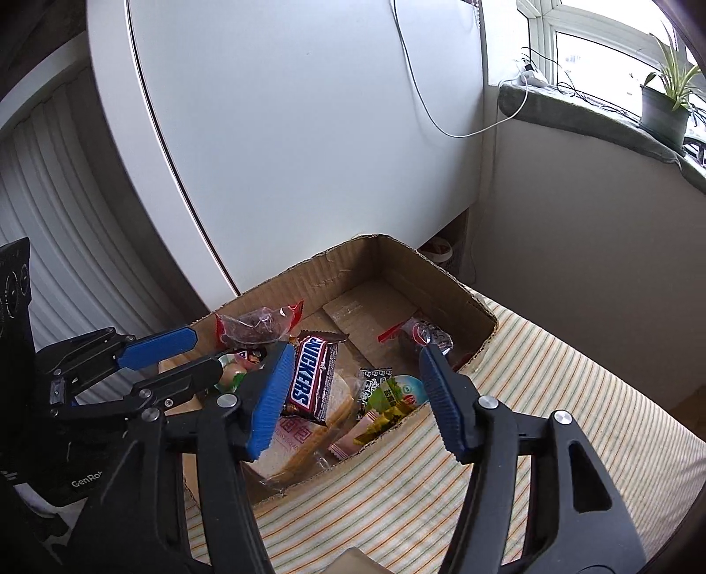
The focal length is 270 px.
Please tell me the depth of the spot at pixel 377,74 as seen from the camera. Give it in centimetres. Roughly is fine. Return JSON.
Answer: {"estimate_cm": 28}
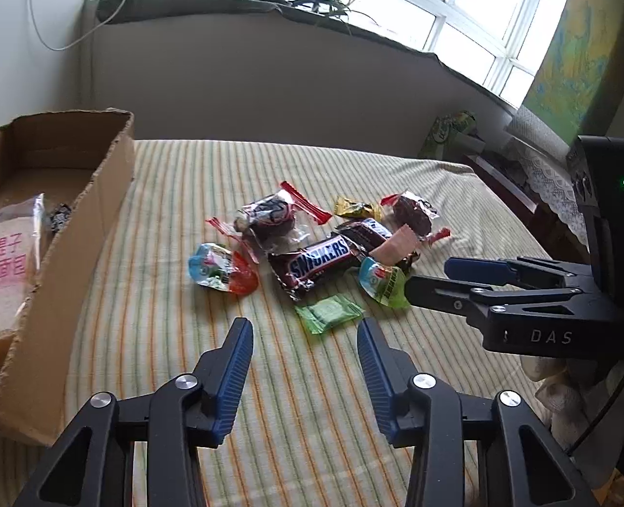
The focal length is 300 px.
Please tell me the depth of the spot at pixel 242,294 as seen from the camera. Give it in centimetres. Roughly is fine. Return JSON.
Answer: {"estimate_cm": 19}
